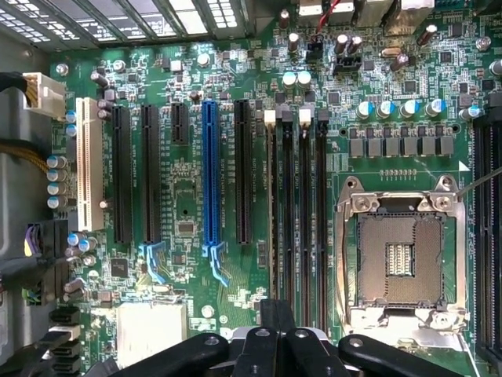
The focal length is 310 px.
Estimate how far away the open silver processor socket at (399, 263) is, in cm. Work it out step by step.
True span ≈ 7.7 cm
Edges: (335, 265), (465, 262)
Span in pixels = √((465 - 335)² + (265 - 262)²) = 130 px
Depth = focal length × true span / span in pixels = 310 × 7.7 / 130 = 18.4 cm
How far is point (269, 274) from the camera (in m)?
0.20
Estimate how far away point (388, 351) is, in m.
0.09
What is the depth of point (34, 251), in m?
0.17
